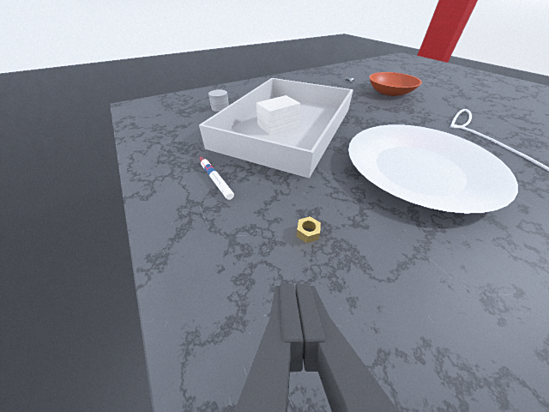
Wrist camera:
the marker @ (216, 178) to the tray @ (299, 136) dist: 19.3 centimeters
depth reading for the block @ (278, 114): 40.4 centimeters
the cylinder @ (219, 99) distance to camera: 48.7 centimeters
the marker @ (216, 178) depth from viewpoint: 31.5 centimeters
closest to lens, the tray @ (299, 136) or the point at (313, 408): The point at (313, 408)
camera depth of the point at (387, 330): 18.9 centimeters
